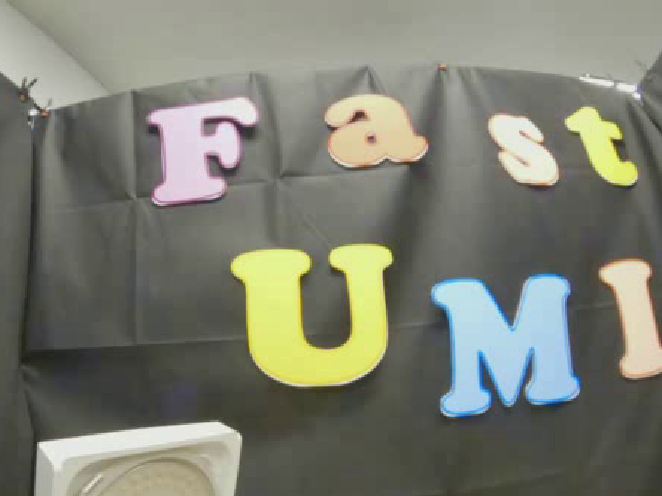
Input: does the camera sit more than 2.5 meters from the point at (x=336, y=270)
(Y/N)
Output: N
